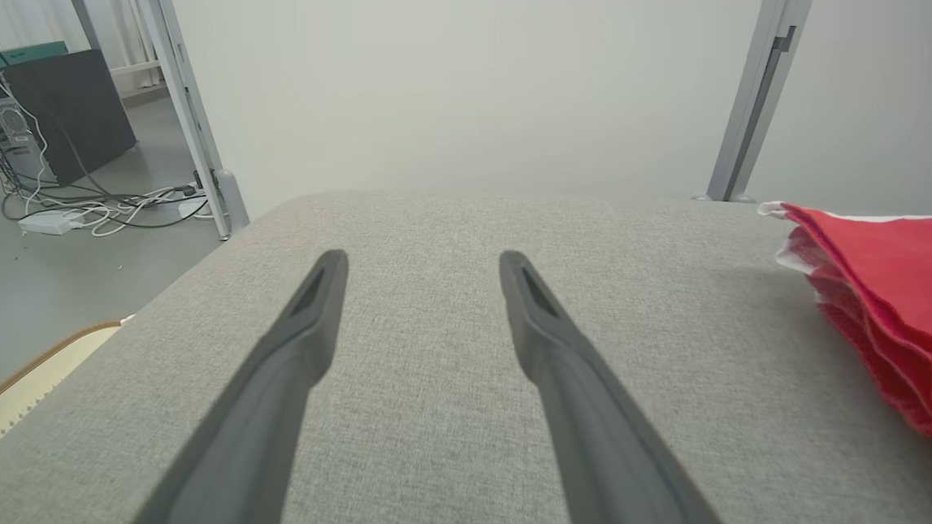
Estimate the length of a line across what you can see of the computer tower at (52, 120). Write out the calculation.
Physical span ~ 46.3 cm
Opposite edges: (30, 62), (76, 180)
Span in pixels = sqrt((76 - 30)**2 + (180 - 62)**2) = 127 px
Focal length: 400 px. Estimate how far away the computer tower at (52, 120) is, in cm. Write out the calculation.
Distance from the camera = focal length * physical span / span in pixels = 400 * 46.3 / 127 = 145.8 cm
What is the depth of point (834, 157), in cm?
61.2
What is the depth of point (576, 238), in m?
0.34
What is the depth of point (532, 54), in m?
0.64
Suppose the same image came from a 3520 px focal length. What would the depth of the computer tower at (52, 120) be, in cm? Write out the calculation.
Distance from the camera = focal length * physical span / span in pixels = 3520 * 46.3 / 127 = 1283.3 cm
